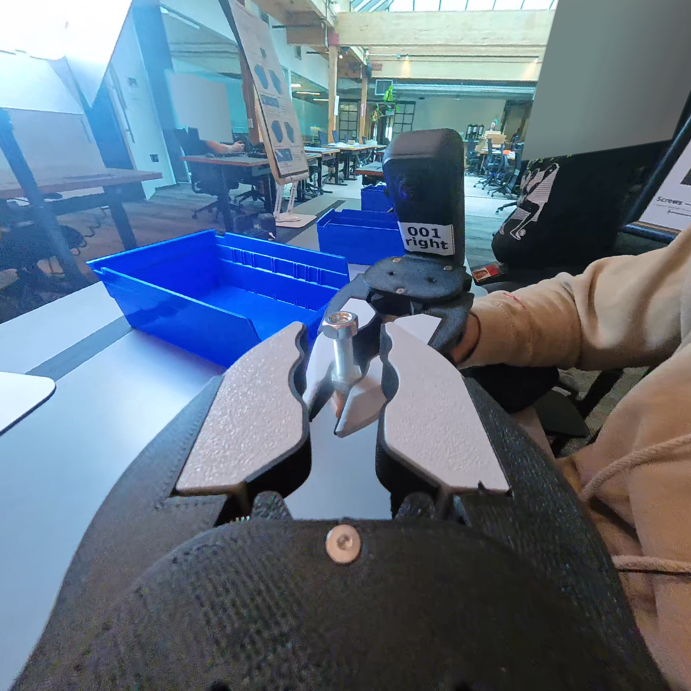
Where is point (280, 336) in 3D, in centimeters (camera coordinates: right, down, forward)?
(-2.5, -0.4, 11.4)

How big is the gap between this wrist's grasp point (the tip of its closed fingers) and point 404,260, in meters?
0.112

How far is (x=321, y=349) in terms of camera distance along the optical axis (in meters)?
0.177

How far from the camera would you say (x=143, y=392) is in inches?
13.35

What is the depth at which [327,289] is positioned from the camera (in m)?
0.472

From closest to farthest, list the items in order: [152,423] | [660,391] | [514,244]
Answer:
1. [660,391]
2. [152,423]
3. [514,244]

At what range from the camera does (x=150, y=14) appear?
4171 millimetres

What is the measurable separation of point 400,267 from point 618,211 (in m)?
0.945

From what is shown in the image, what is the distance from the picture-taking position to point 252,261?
0.522 m

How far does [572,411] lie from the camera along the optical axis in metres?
0.451

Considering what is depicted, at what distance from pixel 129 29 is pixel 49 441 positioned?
6.692 meters

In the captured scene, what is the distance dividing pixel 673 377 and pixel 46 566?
0.476 meters

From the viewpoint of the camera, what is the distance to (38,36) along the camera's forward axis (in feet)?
1.365

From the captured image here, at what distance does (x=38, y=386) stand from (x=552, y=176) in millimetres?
1127

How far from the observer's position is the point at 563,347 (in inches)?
13.46

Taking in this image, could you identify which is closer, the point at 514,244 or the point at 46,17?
the point at 46,17

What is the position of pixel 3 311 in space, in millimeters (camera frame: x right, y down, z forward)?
(-1834, -180, 1552)

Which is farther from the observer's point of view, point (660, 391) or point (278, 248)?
point (278, 248)

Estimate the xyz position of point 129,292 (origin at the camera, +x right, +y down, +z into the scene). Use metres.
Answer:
(-0.281, -0.069, 0.377)

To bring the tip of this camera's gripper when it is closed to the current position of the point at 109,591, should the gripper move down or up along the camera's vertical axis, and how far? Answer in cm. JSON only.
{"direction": "down", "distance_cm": 4.9}

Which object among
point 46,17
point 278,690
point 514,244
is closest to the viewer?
point 278,690

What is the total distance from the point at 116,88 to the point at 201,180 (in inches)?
93.71

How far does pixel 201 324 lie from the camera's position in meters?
0.337

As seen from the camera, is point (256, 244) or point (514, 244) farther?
point (514, 244)

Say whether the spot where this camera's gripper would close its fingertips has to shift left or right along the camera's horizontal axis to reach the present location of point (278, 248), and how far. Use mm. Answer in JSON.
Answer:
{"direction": "left", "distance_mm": 113}

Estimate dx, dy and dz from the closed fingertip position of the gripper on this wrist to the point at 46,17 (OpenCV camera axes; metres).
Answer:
(-0.411, -0.444, 0.255)

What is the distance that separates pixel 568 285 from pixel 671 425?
0.201m
